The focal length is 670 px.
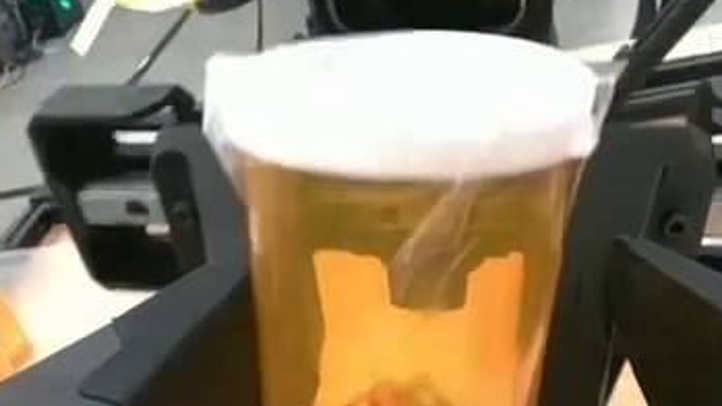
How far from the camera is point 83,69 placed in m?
3.73

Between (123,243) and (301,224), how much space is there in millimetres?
118

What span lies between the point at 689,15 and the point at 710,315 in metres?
0.51

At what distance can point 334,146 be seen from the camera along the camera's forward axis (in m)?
0.07

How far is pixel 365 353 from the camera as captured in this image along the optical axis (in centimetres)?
7.5

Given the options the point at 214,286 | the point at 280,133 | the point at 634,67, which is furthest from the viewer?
the point at 634,67

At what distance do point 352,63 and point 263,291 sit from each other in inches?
1.15

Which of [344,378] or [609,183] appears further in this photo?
[609,183]

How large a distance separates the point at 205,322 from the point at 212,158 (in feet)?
0.20

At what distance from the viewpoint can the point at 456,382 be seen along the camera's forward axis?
0.08m

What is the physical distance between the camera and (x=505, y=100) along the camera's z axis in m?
0.07

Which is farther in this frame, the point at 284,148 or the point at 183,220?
the point at 183,220

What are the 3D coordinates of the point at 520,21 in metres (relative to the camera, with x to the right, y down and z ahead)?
(0.034, -0.038, 0.139)

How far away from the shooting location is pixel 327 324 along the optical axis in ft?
0.25

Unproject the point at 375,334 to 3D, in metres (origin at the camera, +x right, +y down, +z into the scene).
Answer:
(0.002, 0.014, 0.074)

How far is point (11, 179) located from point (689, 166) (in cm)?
303.2

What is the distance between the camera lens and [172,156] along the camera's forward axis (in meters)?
0.14

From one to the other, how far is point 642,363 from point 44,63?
4477 mm

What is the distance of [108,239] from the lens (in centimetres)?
17.3

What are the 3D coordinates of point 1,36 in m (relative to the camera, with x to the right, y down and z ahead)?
(-2.100, -0.975, 3.909)

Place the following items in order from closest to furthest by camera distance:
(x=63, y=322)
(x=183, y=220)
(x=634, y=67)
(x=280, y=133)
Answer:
(x=280, y=133), (x=183, y=220), (x=63, y=322), (x=634, y=67)

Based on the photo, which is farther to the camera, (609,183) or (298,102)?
(609,183)

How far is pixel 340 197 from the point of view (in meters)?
0.07
